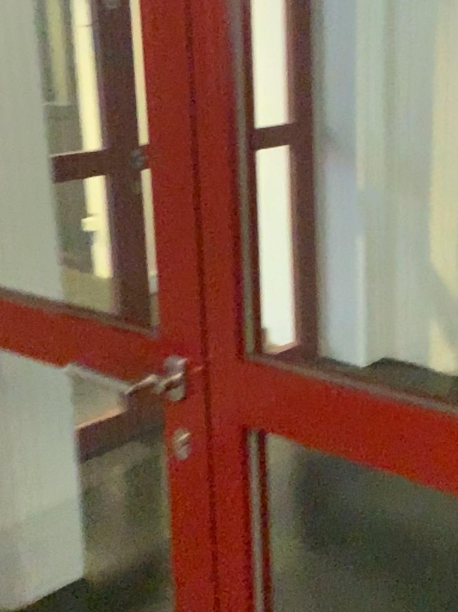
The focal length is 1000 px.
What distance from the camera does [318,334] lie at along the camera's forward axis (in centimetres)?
461

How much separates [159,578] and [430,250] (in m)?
1.98

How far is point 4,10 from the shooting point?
244 cm

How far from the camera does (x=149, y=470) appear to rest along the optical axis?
3.30 metres

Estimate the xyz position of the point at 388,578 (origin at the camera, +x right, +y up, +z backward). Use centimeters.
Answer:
(45, -77, -280)

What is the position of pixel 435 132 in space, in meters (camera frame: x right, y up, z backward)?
(0.86, 0.72, -4.09)

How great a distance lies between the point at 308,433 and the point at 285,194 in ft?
10.5

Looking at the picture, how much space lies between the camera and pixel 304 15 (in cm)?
414

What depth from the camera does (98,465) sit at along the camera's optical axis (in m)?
3.08

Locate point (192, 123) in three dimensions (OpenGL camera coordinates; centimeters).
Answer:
(-5, 23, -124)

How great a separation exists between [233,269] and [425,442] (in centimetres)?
34

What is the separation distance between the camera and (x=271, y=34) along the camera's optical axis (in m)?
4.19

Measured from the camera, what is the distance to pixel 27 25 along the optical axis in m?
2.49

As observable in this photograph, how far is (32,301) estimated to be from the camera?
167 centimetres

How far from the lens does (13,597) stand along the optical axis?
9.07 feet
